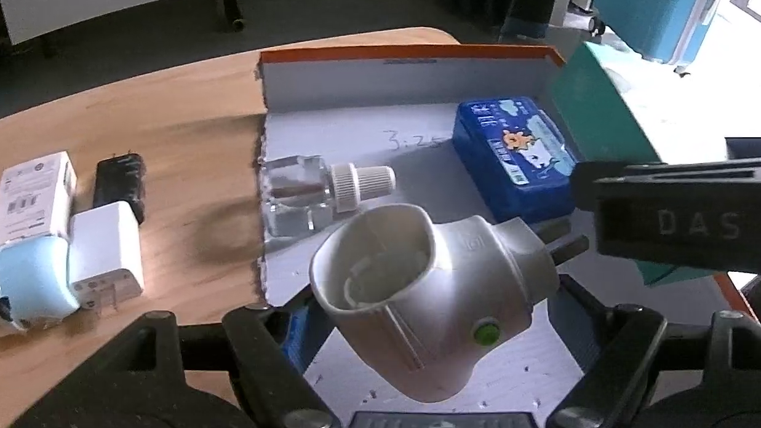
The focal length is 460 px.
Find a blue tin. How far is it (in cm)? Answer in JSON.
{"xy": [512, 153], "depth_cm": 26.8}
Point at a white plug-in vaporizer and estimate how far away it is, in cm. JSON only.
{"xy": [429, 301], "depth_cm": 11.3}
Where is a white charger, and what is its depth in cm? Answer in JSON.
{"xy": [106, 251], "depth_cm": 18.4}
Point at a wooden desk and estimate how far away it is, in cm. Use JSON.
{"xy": [189, 153], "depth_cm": 27.6}
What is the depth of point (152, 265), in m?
0.212
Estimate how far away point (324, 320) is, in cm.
12.3
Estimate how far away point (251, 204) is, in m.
0.255
